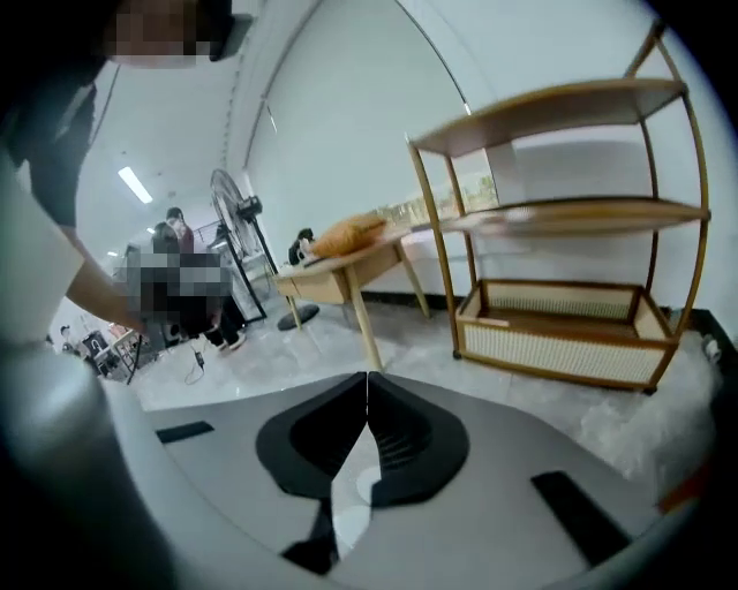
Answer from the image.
Could you estimate how much farther the spot at (x=345, y=204) is from the camera than the spot at (x=415, y=322)? No need to be exact.
42 cm

